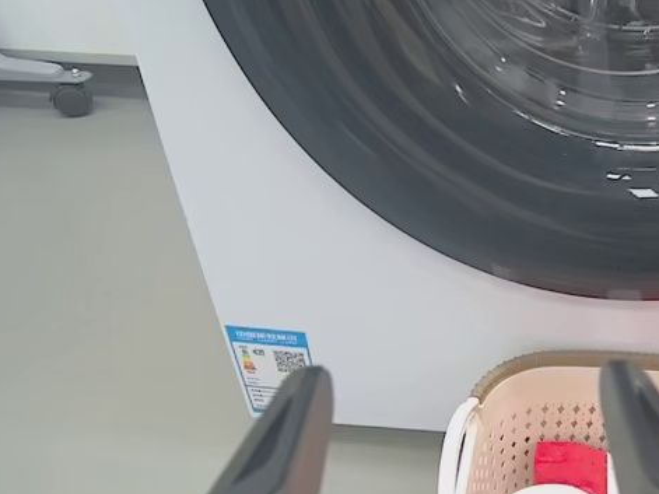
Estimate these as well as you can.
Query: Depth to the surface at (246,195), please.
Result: 476 millimetres or so.
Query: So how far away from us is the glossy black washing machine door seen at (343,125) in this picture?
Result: Around 395 millimetres.
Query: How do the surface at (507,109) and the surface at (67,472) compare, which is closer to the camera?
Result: It's the surface at (507,109).
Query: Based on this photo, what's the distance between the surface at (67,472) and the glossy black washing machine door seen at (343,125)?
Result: Around 318 millimetres.
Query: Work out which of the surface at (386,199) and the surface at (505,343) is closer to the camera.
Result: The surface at (386,199) is the nearer one.
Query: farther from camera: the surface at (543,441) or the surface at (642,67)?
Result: That's the surface at (543,441).
